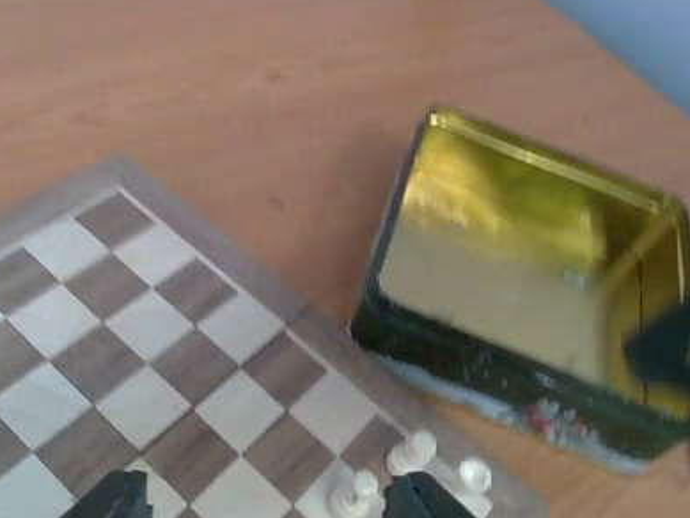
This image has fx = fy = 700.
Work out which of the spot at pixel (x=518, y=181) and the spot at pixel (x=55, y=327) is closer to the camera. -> the spot at pixel (x=55, y=327)
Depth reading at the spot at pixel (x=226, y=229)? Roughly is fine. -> approx. 40cm
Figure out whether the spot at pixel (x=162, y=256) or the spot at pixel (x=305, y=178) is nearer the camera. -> the spot at pixel (x=162, y=256)
